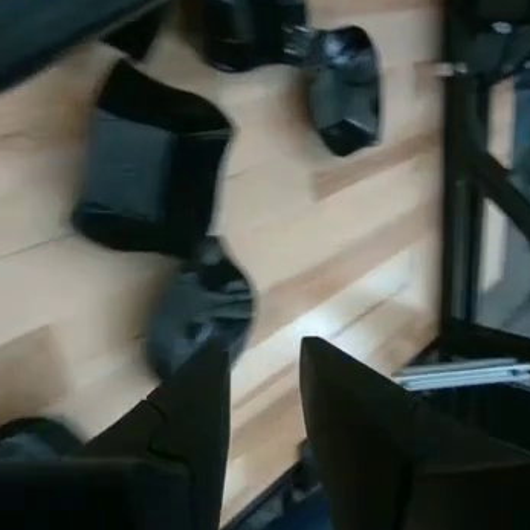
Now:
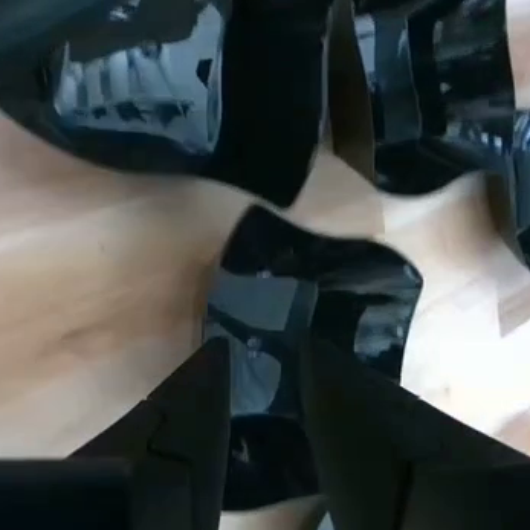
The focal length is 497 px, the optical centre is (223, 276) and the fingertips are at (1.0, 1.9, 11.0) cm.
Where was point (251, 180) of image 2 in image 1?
[117, 43]
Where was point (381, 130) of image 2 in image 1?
[219, 28]
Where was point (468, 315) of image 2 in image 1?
[284, 179]
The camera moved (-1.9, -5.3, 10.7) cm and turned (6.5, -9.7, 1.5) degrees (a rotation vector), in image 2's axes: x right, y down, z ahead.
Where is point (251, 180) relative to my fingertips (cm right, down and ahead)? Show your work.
Same point in image 1: (117, 43)
Lens distortion: small
Without the rotation = (117, 43) rotated by (-6.5, 9.7, -1.5) degrees = (201, 114)
Shift in y = 114 - 180 = -66 px
Pixels from centre = 114 - 276 = -162 px
Depth = (focal length * move down - pixels from centre * move ahead) / shift = (497 * (-5.3) - (-162) * 10.7) / (-66) = (-2634.1 - (-1733.4)) / (-66) = -900.7 / (-66) = 13.6 cm
Right of the camera = (x - centre x) * depth / focal length = (251 - 223) * 13.6 / 497 = 0.8 cm
Down from the camera = (y - centre y) * depth / focal length = (180 - 276) * 13.6 / 497 = -2.6 cm
Offset = (right, down, depth) - fingertips = (0.8, -2.6, 13.6) - (1.0, 1.9, 11.0) = (-0.2, -4.5, 2.6) cm
Would closing now pinch that exact spot? no
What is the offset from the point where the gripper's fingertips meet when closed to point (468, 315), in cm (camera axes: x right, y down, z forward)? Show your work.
Same point in image 1: (284, 179)
Lens distortion: small
Without the rotation = (284, 179) rotated by (-6.5, 9.7, -1.5) degrees = (369, 232)
Shift in x = 369 - 468 = -99 px
Pixels from centre = 369 - 223 = 146 px
Depth = (focal length * move right - pixels from centre * move ahead) / shift = (497 * (-1.9) - 146 * 10.7) / (-99) = (-944.3 - 1562.2) / (-99) = -2506.5 / (-99) = 25.3 cm
Right of the camera = (x - centre x) * depth / focal length = (468 - 223) * 25.3 / 497 = 12.5 cm
Down from the camera = (y - centre y) * depth / focal length = (315 - 276) * 25.3 / 497 = 2.0 cm
Offset = (right, down, depth) - fingertips = (12.5, 2.0, 25.3) - (1.0, 1.9, 11.0) = (11.5, 0.1, 14.3) cm
Would closing now pinch that exact spot? no
